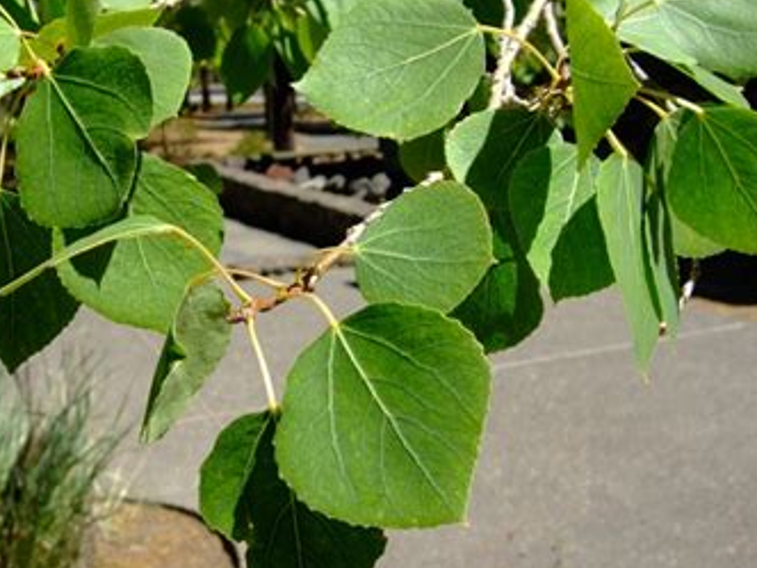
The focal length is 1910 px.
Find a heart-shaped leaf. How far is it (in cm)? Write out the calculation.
Position in the image: (386, 418)
Endpoints: (340, 518), (434, 311)
Span in the image = sqrt((434 - 340)**2 + (518 - 311)**2) = 227 px
Physical span ~ 5.2 cm
Distance = focal length * physical span / span in the image = 1910 * 5.2 / 227 = 43.8 cm
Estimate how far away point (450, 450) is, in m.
0.429
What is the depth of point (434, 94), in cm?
48.5
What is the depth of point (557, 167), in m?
0.476
